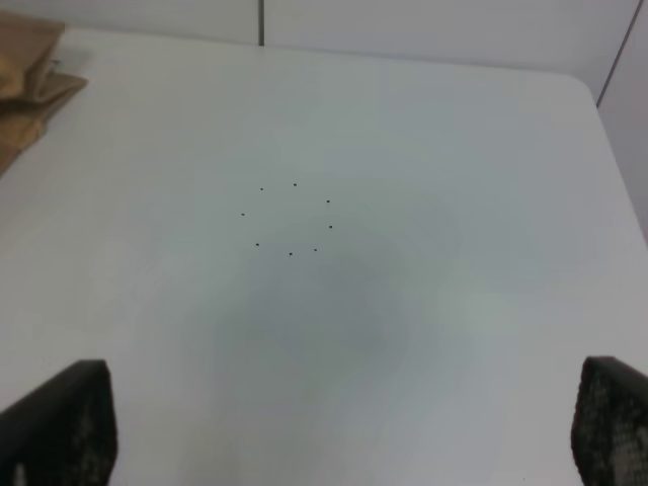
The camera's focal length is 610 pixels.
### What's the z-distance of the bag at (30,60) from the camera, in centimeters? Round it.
62 centimeters

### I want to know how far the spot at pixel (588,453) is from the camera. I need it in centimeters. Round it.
11 centimeters

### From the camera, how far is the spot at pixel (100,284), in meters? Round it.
0.47 meters

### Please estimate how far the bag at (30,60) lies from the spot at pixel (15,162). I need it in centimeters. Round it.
13 centimeters

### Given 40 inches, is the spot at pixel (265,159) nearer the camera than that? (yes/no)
Yes

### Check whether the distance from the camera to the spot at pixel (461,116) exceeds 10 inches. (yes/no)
Yes

